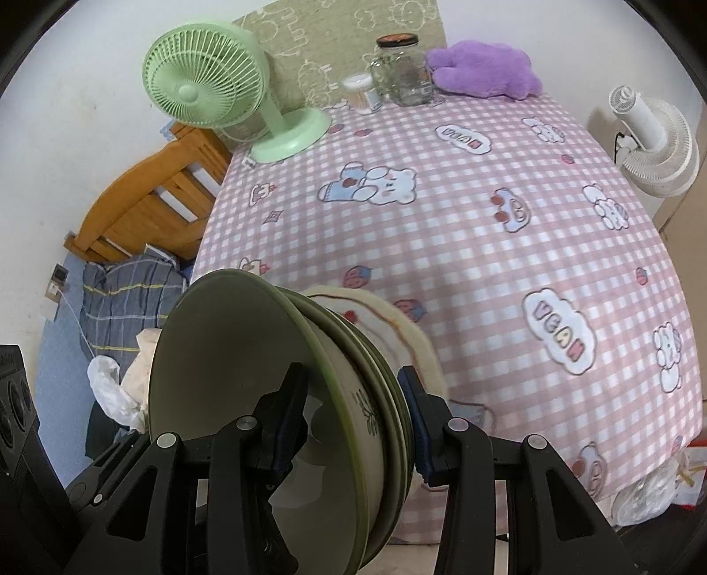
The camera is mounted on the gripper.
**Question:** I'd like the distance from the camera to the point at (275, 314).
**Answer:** 10.6 centimeters.

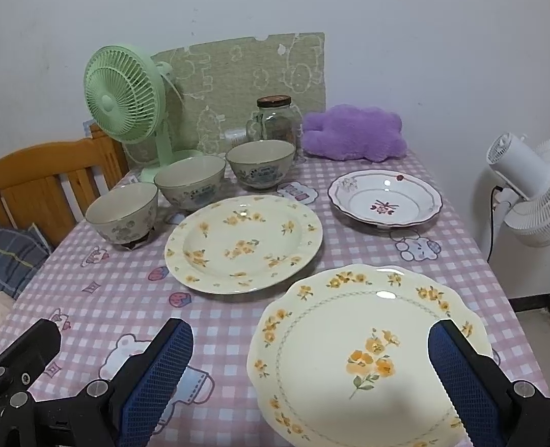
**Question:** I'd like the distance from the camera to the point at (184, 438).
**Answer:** 25.2 centimeters.

